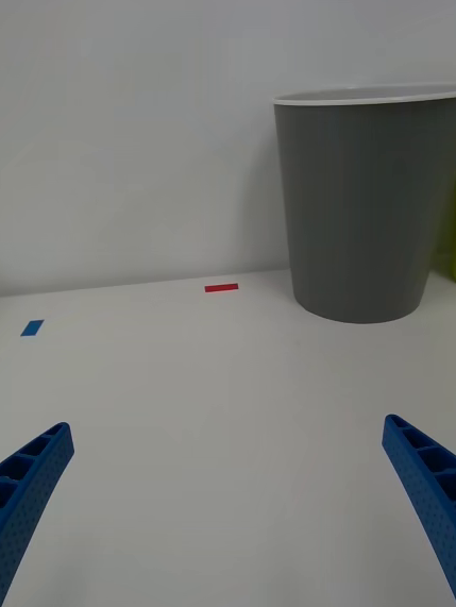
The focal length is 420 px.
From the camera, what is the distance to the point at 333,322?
1.565 feet

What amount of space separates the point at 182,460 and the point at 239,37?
0.460m

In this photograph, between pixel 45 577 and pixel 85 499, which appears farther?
pixel 85 499

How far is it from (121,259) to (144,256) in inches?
1.31

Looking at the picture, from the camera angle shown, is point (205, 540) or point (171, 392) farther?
point (171, 392)

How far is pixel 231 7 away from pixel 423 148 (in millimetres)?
278

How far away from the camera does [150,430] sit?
1.155ft

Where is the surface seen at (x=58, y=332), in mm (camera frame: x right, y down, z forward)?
(-210, 36, 519)

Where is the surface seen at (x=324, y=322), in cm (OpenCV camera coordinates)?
(11.1, 2.2, 47.9)

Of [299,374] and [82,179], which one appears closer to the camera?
[299,374]

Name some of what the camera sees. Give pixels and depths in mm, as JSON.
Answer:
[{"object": "gray bin", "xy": [359, 203], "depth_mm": 394}]

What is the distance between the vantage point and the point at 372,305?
45.4 cm

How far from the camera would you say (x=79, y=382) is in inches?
16.61

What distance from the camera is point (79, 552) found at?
0.860 ft

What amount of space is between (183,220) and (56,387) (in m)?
0.281

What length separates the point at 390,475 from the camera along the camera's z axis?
28.9 centimetres

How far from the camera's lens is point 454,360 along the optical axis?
0.399 m

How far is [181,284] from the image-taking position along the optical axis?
60.2 centimetres
